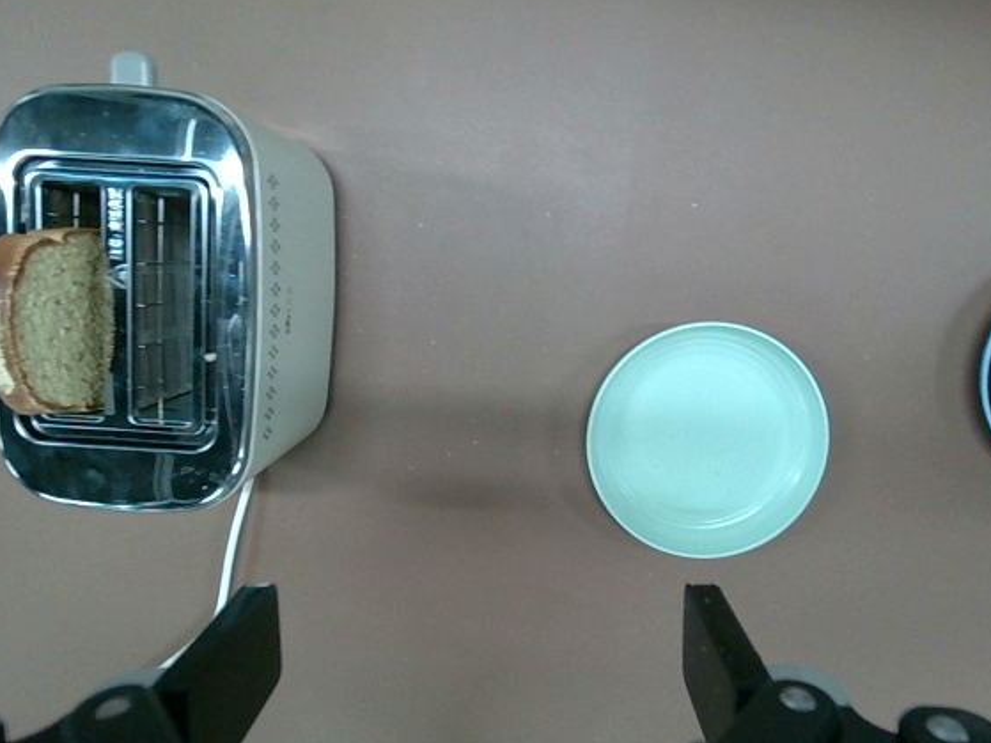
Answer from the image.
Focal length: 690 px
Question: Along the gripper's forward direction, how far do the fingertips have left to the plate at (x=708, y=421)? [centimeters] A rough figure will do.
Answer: Estimated 41 cm.

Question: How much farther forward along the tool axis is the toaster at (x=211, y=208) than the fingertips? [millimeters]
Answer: Estimated 234 mm.

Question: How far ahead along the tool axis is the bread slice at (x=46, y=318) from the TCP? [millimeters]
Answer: 212 mm ahead.

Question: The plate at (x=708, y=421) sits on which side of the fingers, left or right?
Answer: Confirmed: right.

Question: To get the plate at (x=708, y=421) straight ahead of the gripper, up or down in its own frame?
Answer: In the gripper frame, pointing straight at the plate at (x=708, y=421) requires the gripper to move down.

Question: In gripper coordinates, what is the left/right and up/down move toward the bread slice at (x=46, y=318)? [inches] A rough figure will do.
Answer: It's 10 in left and 2 in up in the gripper's frame.

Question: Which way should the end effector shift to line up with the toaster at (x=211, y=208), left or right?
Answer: My answer: left.

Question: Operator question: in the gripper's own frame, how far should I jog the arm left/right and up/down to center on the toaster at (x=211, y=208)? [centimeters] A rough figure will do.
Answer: The sideways and vertical offset from the gripper's axis to the toaster at (x=211, y=208) is 17 cm left and 12 cm up.

